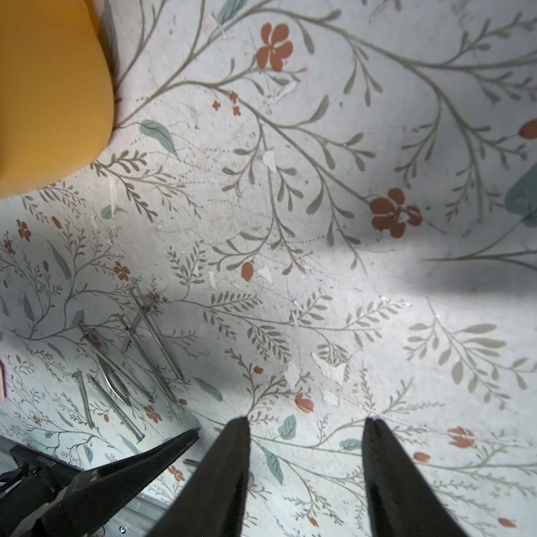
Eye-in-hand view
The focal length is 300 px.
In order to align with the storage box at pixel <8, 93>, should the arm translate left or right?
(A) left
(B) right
A
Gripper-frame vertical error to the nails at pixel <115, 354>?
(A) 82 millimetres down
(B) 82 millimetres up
A
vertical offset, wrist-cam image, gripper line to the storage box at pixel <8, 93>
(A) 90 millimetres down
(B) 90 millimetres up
B
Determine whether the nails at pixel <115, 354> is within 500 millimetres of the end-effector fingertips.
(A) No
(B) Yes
B
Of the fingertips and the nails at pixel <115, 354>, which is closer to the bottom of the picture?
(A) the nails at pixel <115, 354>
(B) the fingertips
B
